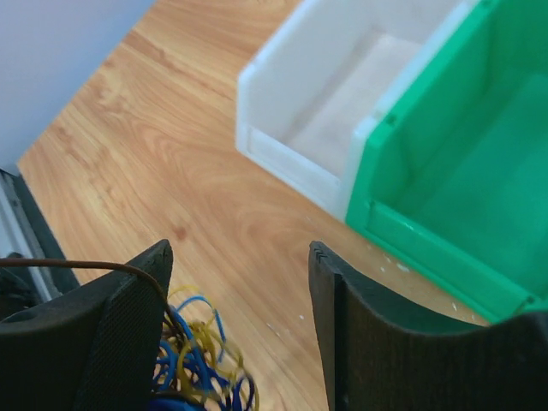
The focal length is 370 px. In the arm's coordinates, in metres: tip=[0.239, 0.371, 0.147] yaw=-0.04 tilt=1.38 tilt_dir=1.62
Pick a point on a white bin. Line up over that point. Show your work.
White bin: at (346, 55)
Spot straight below the gripper: (331, 314)
Gap right in the image ≈ 0.040 m
Gap up in the image ≈ 0.224 m
Image right, in the arm's axes = (cos(yaw), sin(yaw)) = (cos(-0.04), sin(-0.04)) = (0.999, -0.040)
Image up, in the arm's axes = (-sin(yaw), cos(yaw)) = (0.040, 0.999)
Move = gap right × image right + gap up × image up = 0.040 × (0.999, -0.040) + 0.224 × (0.040, 0.999) = (0.049, 0.222) m
New position = tip + move = (0.239, 0.371) + (0.049, 0.222) = (0.288, 0.593) m
Length of the move = √(0.049² + 0.222²) = 0.227 m
Already lined up (within 0.02 m)? 0.227 ≥ 0.02, so no
